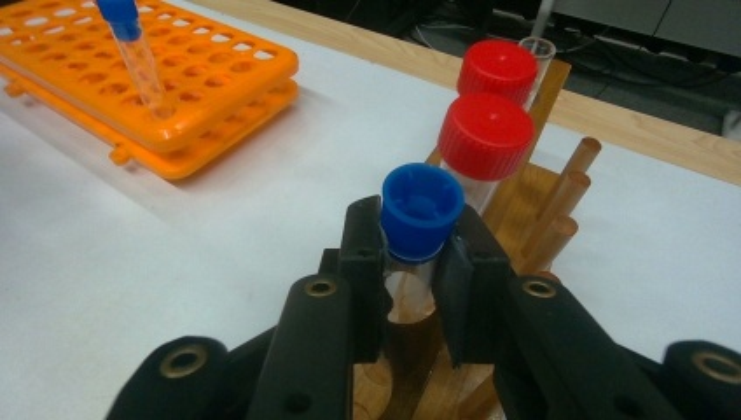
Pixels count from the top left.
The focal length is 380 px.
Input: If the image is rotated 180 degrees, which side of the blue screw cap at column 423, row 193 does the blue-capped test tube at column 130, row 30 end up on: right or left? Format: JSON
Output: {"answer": "right"}
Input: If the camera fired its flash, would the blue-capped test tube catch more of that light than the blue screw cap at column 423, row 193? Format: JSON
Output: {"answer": "no"}
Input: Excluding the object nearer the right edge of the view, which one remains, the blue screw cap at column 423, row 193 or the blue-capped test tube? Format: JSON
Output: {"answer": "the blue-capped test tube"}
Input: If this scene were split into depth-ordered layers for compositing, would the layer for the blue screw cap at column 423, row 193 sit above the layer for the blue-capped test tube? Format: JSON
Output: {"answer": "yes"}
